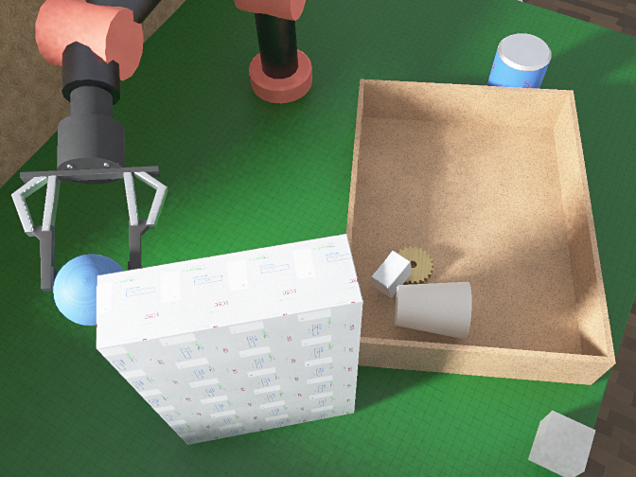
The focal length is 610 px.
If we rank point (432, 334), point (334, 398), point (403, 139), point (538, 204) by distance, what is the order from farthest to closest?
1. point (403, 139)
2. point (538, 204)
3. point (432, 334)
4. point (334, 398)

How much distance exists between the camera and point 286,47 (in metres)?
0.89

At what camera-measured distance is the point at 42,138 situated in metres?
0.92

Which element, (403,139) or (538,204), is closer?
(538,204)

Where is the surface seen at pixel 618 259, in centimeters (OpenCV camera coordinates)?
(39.5, 2.8, 79.8)

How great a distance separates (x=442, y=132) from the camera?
915 millimetres

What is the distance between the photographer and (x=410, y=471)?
671 mm

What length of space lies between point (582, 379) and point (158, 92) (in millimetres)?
739

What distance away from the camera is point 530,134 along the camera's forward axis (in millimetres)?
907

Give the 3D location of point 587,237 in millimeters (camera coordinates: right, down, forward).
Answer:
(329, -2, 741)

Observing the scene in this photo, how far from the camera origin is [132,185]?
1.986ft

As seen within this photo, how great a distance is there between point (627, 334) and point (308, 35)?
1.16m

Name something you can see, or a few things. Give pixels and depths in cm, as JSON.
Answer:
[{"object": "gear", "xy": [419, 263], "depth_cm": 78.9}, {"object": "block", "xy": [392, 273], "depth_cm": 74.5}, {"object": "ball", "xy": [81, 287], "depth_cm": 54.3}, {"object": "cup", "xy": [434, 308], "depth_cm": 70.1}]

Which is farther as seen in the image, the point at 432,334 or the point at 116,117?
the point at 116,117

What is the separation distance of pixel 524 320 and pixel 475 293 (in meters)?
0.07

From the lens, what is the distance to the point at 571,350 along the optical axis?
73.3 centimetres

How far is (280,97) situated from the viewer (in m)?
0.94

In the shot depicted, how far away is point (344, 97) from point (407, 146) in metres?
0.14
